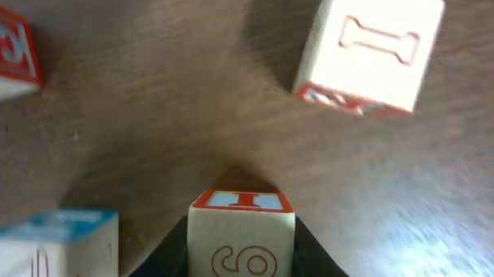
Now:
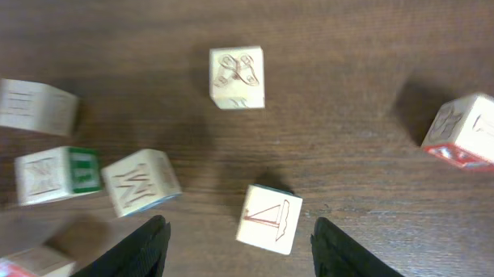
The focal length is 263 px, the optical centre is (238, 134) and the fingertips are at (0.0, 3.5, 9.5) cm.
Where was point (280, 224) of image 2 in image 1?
out of view
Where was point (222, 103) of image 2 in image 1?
out of view
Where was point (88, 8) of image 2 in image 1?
out of view
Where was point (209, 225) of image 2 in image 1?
out of view
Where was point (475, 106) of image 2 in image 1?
[334, 3]
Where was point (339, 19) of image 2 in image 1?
out of view
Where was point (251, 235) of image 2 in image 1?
out of view
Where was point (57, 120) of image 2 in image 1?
out of view
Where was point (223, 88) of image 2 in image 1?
out of view
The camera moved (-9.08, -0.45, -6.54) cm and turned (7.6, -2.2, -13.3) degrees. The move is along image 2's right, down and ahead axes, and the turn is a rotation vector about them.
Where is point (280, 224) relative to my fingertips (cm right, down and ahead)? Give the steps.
In image 1: out of view, so can't triangulate
Depth ≈ 14.0 cm
Right of the camera = (x - centre x) * depth / focal length = (280 - 238) * 14.0 / 263 = 2.2 cm
Down from the camera = (y - centre y) * depth / focal length = (224 - 134) * 14.0 / 263 = 4.8 cm
Offset = (right, down, depth) - fingertips = (2.2, 4.8, 14.0) - (0.0, 3.5, 9.5) = (2.2, 1.3, 4.5) cm
Between the fingers? no
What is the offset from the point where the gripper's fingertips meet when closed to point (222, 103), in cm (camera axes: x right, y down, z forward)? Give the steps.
In image 1: out of view, so can't triangulate
Depth ≈ 16.7 cm
Right of the camera = (x - centre x) * depth / focal length = (222 - 238) * 16.7 / 263 = -1.0 cm
Down from the camera = (y - centre y) * depth / focal length = (103 - 134) * 16.7 / 263 = -2.0 cm
Offset = (right, down, depth) - fingertips = (-1.0, -2.0, 16.7) - (0.0, 3.5, 9.5) = (-1.0, -5.5, 7.2) cm
Between the fingers? no
